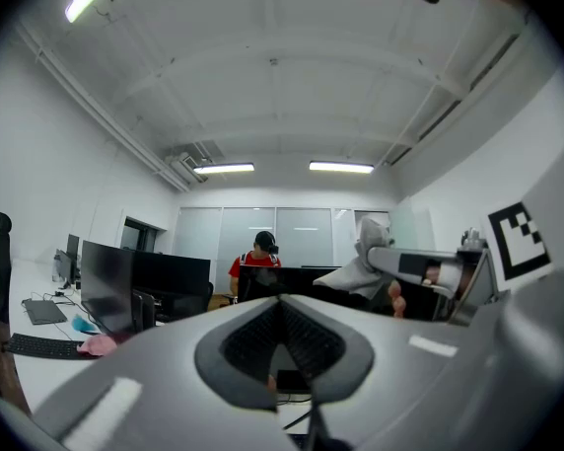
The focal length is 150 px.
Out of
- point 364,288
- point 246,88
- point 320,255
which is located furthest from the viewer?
point 320,255

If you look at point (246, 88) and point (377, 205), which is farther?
point (377, 205)

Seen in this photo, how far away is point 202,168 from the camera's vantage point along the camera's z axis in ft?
8.118

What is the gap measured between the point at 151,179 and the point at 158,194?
1.292ft

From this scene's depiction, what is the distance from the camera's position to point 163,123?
2.055 metres

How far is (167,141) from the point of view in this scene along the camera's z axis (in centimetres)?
241.2

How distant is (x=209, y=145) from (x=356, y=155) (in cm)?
344.2

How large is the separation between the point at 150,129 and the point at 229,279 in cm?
354.4

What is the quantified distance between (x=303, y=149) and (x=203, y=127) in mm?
2166

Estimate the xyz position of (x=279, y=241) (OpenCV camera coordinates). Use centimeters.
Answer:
(-4.7, 31.6, 294.4)

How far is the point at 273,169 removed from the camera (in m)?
3.347

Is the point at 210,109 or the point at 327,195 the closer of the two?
the point at 210,109

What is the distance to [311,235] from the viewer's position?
2957mm

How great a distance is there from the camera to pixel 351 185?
3219 mm

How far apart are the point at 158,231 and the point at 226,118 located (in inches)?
120.14

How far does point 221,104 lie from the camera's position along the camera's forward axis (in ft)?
6.386

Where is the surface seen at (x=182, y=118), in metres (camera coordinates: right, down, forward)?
(-1.758, -1.928, 1.999)

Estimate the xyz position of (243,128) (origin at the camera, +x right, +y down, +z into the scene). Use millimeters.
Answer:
(-690, -1758, 2354)

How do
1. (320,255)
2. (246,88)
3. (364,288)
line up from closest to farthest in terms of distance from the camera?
1. (364,288)
2. (246,88)
3. (320,255)

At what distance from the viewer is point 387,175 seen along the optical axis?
3.269 meters

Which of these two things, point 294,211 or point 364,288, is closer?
point 364,288

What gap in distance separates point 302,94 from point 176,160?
2.672m

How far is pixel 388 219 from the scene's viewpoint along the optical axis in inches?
118.72
